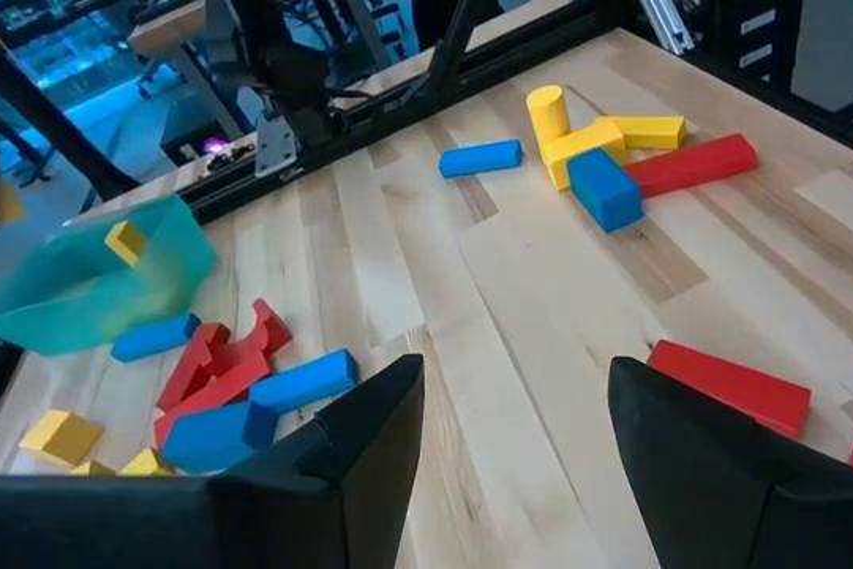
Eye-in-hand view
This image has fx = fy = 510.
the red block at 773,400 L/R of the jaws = Right.
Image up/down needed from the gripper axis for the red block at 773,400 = Down.
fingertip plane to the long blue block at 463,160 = 39.0 cm.
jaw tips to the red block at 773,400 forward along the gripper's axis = 11.3 cm.
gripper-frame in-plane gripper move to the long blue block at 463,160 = 2.1 cm left and 0.6 cm up.
